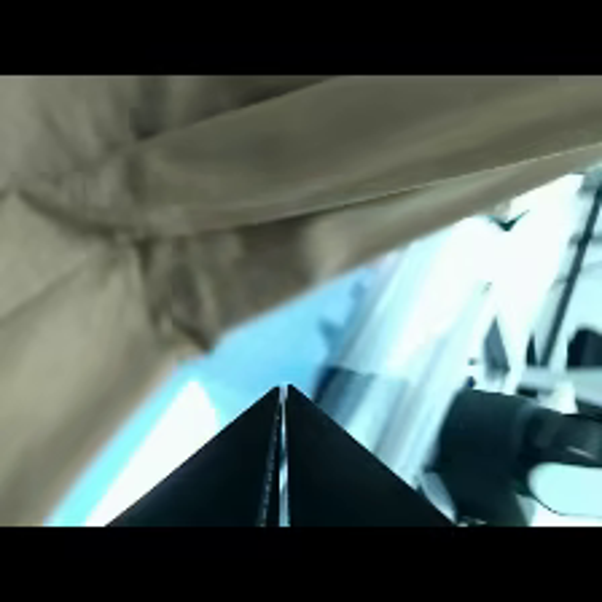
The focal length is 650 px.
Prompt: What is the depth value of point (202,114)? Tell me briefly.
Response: Point (202,114) appears at a camera distance of 0.376 metres.

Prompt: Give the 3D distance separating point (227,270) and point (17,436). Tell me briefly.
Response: The segment joining point (227,270) and point (17,436) has a length of 0.159 metres.

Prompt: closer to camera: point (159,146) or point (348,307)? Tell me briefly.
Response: Of point (159,146) and point (348,307), the shallower in depth is point (159,146).

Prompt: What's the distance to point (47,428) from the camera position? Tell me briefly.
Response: The camera sees point (47,428) at a depth of 0.326 metres.

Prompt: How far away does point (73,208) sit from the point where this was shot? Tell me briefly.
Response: Along the camera's viewing axis, point (73,208) is 0.320 metres out.

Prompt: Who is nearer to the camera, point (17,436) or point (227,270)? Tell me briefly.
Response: Comparing point (17,436) and point (227,270), the smaller distance from the camera belongs to point (17,436).

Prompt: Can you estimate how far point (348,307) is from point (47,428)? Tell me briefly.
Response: The vector from point (47,428) to point (348,307) has a length of 0.269 metres.

